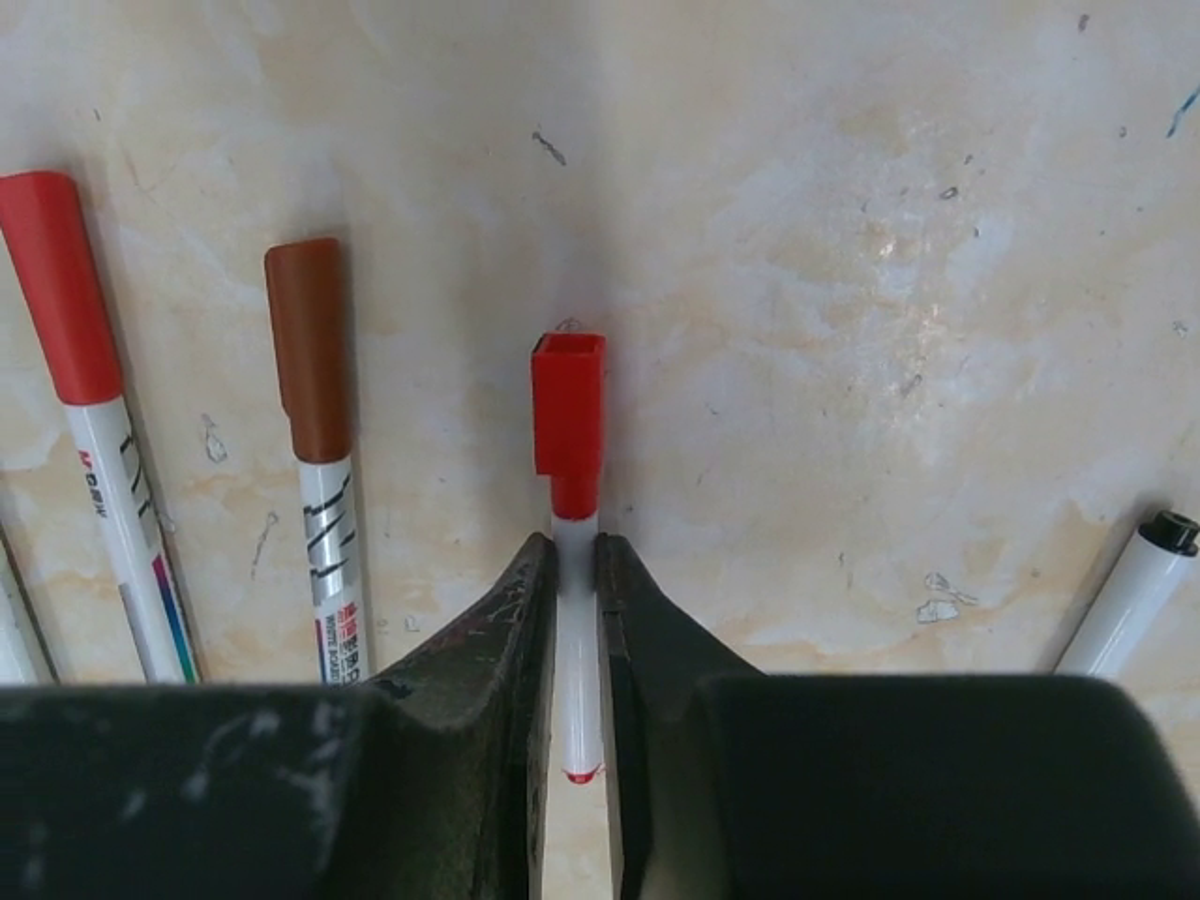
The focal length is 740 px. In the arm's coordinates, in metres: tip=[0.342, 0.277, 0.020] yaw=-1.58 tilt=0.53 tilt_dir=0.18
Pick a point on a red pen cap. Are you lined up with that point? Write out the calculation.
Red pen cap: pixel (44, 229)
Where the gripper would land: (581, 555)
Offset right in the image ≈ -0.094 m
Offset up in the image ≈ 0.063 m
Image right, in the arm's axes = (cos(yaw), sin(yaw)) = (cos(-1.58), sin(-1.58)) = (-0.009, -1.000)
Image up, in the arm's axes = (-sin(yaw), cos(yaw)) = (1.000, -0.009)
Move = offset right × image right + offset up × image up = -0.094 × (-0.009, -1.000) + 0.063 × (1.000, -0.009) = (0.064, 0.093) m
Target = tip + move = (0.342, 0.277) + (0.064, 0.093) = (0.406, 0.370) m
Length of the move = √(0.064² + 0.093²) = 0.113 m
Lined up (within 0.02 m)? 0.113 ≥ 0.02, so no
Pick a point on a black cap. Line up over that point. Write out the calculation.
Black cap: pixel (1172, 533)
Where the gripper would land: (581, 555)
Offset right in the image ≈ 0.110 m
Offset up in the image ≈ 0.012 m
Image right, in the arm's axes = (cos(yaw), sin(yaw)) = (cos(-1.58), sin(-1.58)) = (-0.009, -1.000)
Image up, in the arm's axes = (-sin(yaw), cos(yaw)) = (1.000, -0.009)
Move = offset right × image right + offset up × image up = 0.110 × (-0.009, -1.000) + 0.012 × (1.000, -0.009) = (0.011, -0.110) m
Target = tip + move = (0.342, 0.277) + (0.011, -0.110) = (0.353, 0.167) m
Length of the move = √(0.011² + (-0.110)²) = 0.111 m
Lined up already (within 0.02 m)? 0.111 ≥ 0.02, so no
